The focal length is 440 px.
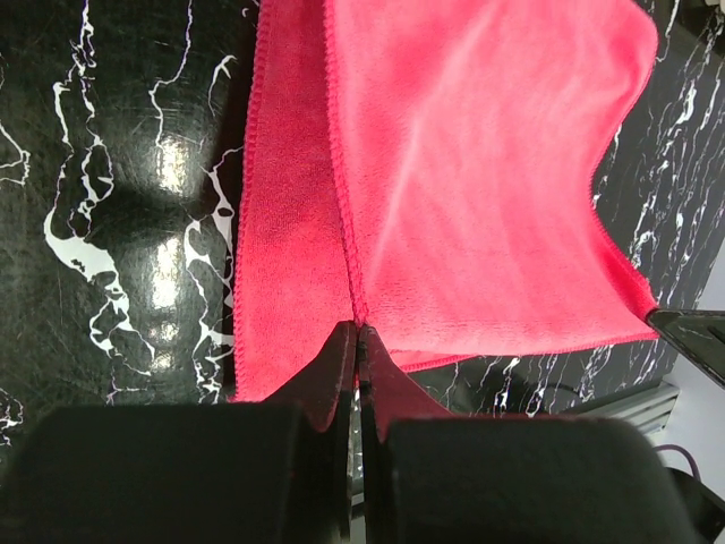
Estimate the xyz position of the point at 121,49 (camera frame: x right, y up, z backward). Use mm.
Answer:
(-96, 90, -173)

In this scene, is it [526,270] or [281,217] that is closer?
[281,217]

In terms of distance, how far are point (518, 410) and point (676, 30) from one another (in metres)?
0.383

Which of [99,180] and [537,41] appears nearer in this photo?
[99,180]

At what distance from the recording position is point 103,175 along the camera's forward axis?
0.183 meters

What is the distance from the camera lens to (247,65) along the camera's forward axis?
201 mm

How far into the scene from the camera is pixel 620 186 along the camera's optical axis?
42.2 centimetres

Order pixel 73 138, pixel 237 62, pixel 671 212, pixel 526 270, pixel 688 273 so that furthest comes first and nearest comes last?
pixel 688 273 > pixel 671 212 > pixel 526 270 > pixel 237 62 > pixel 73 138

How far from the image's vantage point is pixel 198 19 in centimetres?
18.5

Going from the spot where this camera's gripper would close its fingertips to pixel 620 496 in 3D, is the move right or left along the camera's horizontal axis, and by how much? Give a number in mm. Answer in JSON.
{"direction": "right", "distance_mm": 20}

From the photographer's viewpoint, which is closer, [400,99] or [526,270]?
[400,99]

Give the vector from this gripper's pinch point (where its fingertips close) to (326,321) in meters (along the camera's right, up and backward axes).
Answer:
(-0.020, -0.007, -0.106)

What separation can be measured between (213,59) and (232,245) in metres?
0.086

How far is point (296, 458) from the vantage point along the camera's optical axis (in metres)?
0.039

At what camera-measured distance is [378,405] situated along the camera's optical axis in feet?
0.252

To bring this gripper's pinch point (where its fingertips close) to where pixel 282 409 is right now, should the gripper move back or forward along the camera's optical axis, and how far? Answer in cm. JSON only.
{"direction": "back", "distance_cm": 11.3}

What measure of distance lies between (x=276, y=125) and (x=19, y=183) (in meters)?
0.109

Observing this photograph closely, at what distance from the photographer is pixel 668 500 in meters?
0.030

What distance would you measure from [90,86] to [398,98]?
132 mm

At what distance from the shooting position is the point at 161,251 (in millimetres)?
206

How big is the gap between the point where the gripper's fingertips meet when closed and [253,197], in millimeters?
108

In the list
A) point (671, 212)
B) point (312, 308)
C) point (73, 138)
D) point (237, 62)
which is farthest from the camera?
point (671, 212)

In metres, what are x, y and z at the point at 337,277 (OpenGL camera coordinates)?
(-0.015, 0.000, -0.245)

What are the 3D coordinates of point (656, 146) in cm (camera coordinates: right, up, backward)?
(29.3, 13.0, -43.8)

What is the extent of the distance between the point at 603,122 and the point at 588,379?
1.039 feet

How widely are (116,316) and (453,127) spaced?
8.02 inches

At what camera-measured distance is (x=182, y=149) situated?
0.647 ft
